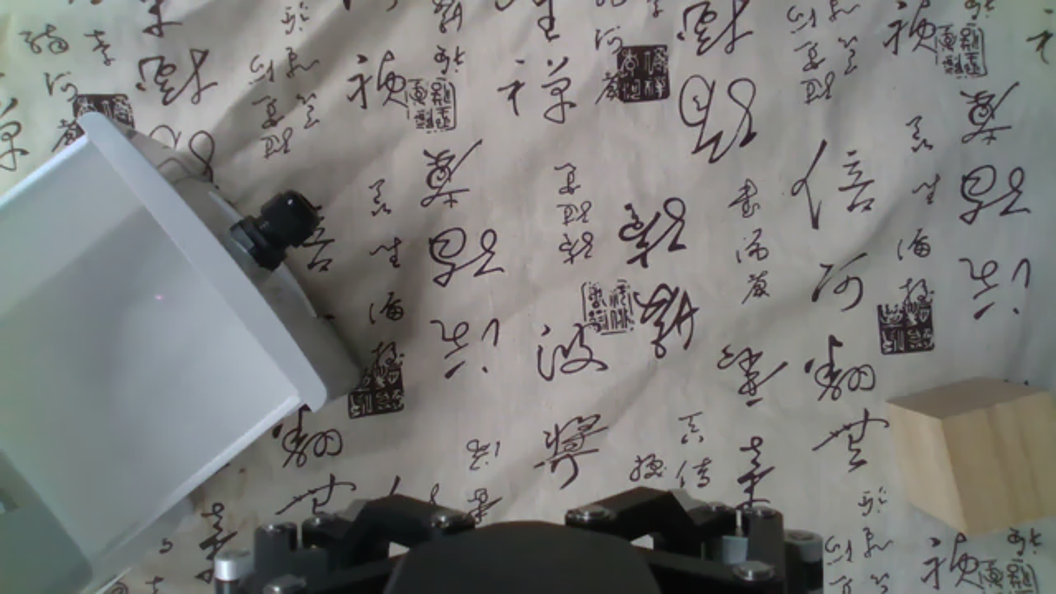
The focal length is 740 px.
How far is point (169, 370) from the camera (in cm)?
41.6
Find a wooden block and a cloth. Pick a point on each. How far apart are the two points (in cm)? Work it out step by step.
Wooden block: pixel (974, 428), depth ≈ 37.2 cm
Cloth: pixel (683, 238), depth ≈ 42.7 cm
Offset across the image ≈ 16.5 cm
Depth offset = 42.7 − 37.2 = 5.5 cm
Total distance = √(offset across the image² + depth offset²) = √(16.5² + 5.5²) = 17.4 cm
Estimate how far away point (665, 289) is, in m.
0.426
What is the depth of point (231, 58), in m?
0.412
